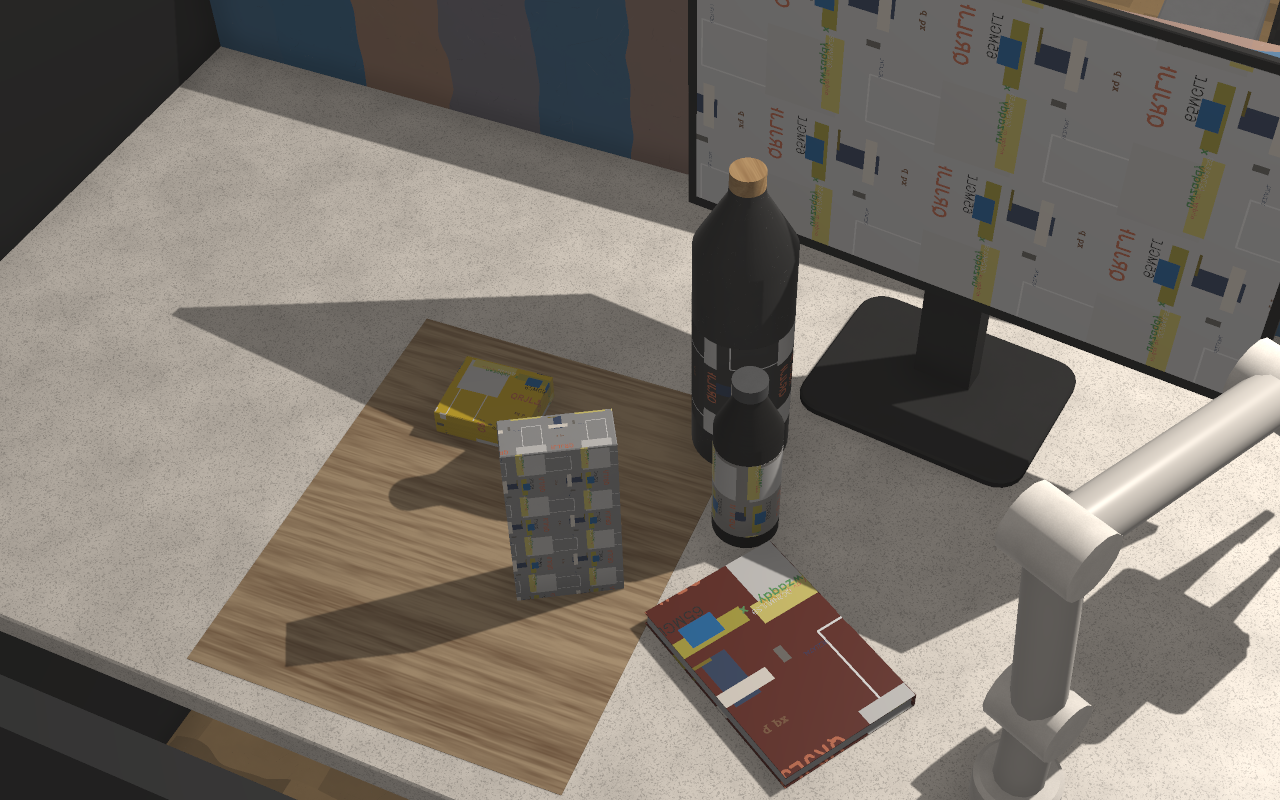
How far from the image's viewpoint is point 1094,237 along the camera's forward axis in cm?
138.1

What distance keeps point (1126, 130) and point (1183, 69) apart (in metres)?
0.073

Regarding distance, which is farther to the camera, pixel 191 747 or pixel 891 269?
pixel 191 747

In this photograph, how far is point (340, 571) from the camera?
147.4cm

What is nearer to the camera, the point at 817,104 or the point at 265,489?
the point at 817,104

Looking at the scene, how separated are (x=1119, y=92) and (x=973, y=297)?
0.870 ft

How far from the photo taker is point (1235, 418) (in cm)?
112.8

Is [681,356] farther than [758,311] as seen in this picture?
Yes

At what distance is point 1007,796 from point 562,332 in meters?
0.635

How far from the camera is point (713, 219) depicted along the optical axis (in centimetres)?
137.5

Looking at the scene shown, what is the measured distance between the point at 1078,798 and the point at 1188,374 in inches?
14.30

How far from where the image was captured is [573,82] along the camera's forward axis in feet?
5.911

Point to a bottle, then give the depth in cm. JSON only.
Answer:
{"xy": [742, 298], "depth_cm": 138.4}

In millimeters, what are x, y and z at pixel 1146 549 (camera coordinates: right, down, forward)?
(434, 128, 1473)

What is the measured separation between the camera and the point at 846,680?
4.494ft

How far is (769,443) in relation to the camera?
1.392 m

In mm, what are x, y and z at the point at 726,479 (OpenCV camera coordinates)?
(72, 66, 1425)

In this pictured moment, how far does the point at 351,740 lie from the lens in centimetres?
136.1
